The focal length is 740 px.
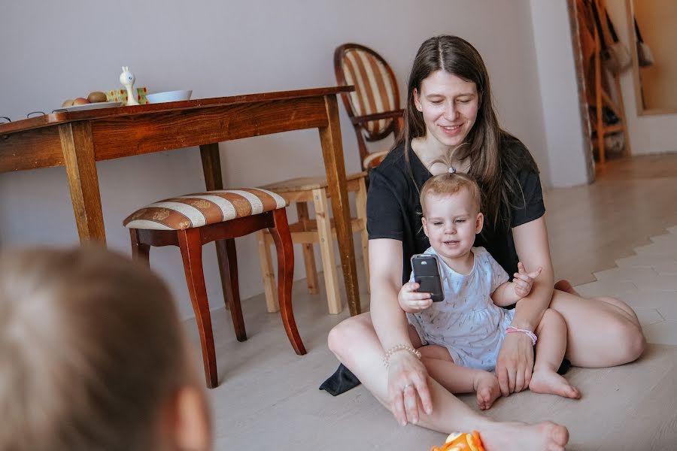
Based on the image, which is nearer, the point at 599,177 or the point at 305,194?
the point at 305,194

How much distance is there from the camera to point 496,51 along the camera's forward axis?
16.1 feet

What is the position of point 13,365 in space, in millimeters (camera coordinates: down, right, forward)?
(86, -199, 455)

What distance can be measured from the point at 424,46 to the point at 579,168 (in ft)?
12.3

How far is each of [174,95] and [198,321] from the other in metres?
0.70

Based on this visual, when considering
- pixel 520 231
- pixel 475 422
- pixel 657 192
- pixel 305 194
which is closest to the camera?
pixel 475 422

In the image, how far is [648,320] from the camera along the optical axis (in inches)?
83.1

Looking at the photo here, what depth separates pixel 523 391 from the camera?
1727 mm

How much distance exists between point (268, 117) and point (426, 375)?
1.07 meters

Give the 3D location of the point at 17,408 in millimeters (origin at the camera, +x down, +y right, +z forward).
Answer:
(112, -196, 454)

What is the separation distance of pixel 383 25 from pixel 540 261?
243 centimetres

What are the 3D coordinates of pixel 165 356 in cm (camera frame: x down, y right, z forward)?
(9, -12, 51)

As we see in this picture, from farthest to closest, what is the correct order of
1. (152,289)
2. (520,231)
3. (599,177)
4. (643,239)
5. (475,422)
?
(599,177), (643,239), (520,231), (475,422), (152,289)

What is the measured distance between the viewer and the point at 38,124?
5.79ft

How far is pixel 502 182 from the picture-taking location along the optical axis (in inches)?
71.8

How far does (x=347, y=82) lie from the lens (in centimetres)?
347

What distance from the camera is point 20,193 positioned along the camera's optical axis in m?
2.48

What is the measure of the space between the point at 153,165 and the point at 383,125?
1.25 meters

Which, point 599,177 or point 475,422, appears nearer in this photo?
point 475,422

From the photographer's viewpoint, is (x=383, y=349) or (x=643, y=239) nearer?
(x=383, y=349)

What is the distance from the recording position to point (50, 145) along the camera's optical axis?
6.05 ft

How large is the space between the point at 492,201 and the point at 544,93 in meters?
3.84

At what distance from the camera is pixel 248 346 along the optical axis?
2.45 meters
